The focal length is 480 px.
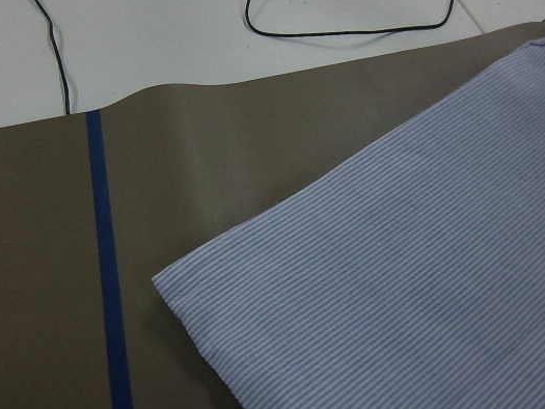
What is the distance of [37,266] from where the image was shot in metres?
0.27

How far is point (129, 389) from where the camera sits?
23.8cm

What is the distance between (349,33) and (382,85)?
0.693 ft

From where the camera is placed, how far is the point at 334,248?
27.0cm

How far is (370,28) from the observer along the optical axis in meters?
0.54

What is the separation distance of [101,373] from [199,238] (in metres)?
0.09

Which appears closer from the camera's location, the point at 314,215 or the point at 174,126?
the point at 314,215

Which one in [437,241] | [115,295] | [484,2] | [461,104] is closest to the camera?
[115,295]

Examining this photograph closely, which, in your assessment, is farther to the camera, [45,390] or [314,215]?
[314,215]

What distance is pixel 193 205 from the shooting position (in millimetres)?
295

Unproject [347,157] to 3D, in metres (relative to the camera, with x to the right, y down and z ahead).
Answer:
(0.049, -0.031, 0.319)

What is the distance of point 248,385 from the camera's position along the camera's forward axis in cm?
23.2

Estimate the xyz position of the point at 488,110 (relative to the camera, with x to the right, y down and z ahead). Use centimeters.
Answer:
(14.6, -6.4, 33.4)

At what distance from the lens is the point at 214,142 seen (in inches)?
12.57

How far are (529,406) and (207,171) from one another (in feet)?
0.71

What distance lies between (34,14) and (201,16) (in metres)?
0.19

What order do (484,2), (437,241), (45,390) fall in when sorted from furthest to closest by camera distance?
(484,2)
(437,241)
(45,390)

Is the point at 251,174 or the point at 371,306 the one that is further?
the point at 251,174

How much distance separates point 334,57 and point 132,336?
1.234 feet

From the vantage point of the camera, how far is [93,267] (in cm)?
27.1

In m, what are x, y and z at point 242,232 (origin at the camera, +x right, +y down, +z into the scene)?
(-0.017, 0.015, 0.266)

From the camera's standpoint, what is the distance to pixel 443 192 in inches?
11.88

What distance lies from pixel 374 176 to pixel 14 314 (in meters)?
0.22
